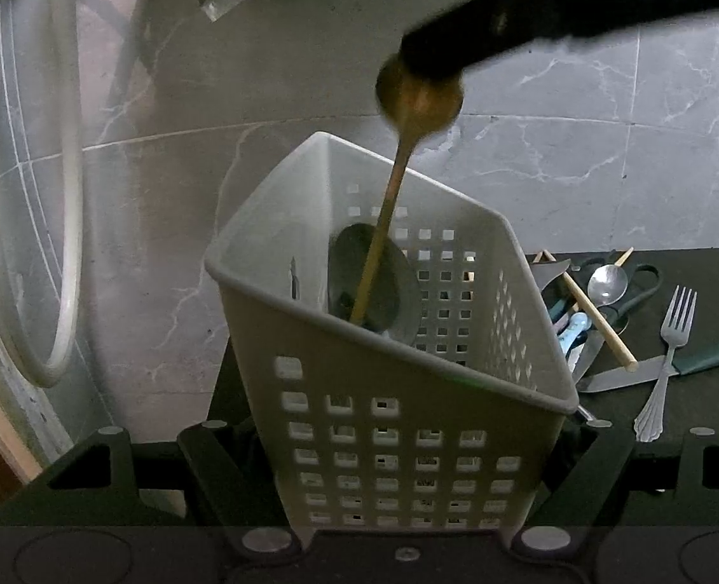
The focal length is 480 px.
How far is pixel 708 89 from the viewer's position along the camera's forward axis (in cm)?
37.0

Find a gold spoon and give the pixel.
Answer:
(395, 181)

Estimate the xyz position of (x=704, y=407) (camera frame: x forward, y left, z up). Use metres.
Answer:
(0.261, -0.237, -0.082)

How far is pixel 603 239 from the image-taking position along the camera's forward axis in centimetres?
46.0

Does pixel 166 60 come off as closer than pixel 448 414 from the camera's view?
No

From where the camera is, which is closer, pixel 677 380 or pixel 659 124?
pixel 677 380

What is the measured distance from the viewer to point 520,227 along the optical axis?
45.1 cm

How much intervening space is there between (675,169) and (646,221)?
6.8cm

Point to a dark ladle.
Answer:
[376, 288]

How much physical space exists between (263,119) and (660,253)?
0.439 metres

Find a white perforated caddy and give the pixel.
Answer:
(402, 422)

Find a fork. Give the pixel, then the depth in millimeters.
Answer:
(665, 358), 305 millimeters

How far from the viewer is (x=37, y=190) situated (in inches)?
15.91

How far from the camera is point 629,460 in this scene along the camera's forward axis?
0.077 m

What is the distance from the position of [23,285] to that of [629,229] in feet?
2.116

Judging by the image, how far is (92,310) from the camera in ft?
1.571

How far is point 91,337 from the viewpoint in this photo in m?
0.497

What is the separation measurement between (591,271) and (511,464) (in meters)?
0.389

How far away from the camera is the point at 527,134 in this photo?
1.320 ft

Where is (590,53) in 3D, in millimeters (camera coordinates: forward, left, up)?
(360, -206, 221)

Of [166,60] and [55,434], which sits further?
[55,434]
